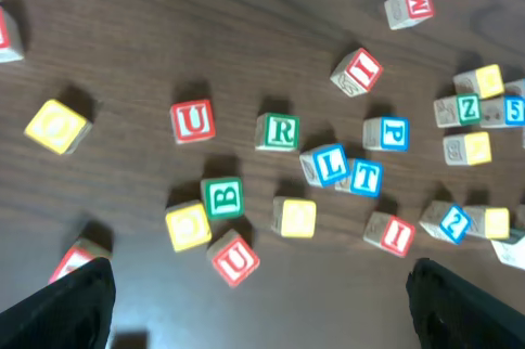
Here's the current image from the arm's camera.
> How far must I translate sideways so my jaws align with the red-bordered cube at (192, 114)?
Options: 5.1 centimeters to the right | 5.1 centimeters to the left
5.1 centimeters to the left
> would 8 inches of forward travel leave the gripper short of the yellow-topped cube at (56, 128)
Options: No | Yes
No
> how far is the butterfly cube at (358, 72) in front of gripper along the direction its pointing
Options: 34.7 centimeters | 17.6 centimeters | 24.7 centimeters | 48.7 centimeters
24.7 centimeters
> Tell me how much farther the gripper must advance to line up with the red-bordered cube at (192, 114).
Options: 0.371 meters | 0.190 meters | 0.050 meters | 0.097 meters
0.190 meters
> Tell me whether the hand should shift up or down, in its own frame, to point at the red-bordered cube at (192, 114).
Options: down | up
down
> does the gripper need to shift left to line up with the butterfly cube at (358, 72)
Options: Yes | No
No
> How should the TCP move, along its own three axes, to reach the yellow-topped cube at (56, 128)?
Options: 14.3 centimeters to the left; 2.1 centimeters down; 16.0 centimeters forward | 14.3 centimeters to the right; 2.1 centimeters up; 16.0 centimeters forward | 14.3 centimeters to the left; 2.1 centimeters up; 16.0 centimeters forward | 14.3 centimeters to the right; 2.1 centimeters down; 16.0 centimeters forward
14.3 centimeters to the left; 2.1 centimeters down; 16.0 centimeters forward
